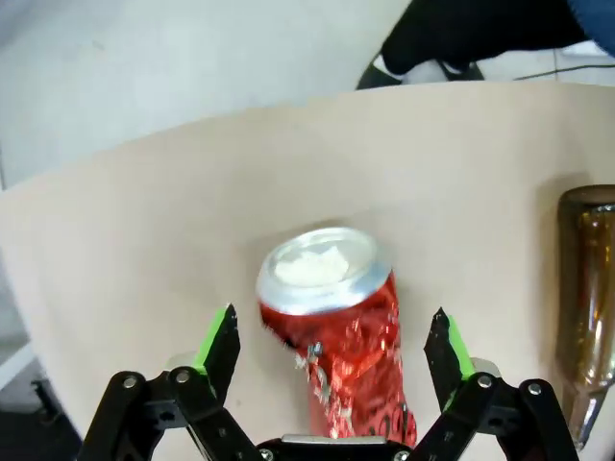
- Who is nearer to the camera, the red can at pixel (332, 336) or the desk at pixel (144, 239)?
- The red can
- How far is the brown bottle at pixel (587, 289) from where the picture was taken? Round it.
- 0.13m
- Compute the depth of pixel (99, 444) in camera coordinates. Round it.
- 0.07m
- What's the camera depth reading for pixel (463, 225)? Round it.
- 0.16m
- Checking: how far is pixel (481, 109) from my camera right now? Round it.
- 0.15m
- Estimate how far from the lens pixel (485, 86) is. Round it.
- 0.15m
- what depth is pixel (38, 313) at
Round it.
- 0.16m
